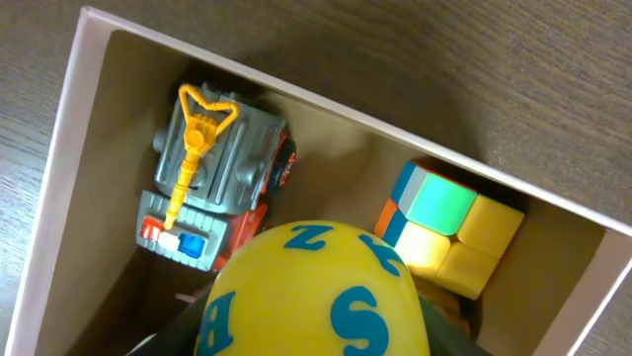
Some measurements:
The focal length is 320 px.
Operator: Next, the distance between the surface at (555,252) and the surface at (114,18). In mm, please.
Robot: They're about 177 mm apart.
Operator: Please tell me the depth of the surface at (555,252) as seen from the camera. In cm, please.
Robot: About 12.3 cm.
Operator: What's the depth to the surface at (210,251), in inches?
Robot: Roughly 5.6 in from the viewpoint.
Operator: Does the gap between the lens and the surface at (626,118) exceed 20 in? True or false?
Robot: False
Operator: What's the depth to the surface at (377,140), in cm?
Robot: Maybe 19.6 cm.
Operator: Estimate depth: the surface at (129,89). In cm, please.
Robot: The camera is 12.7 cm from the surface at (129,89).
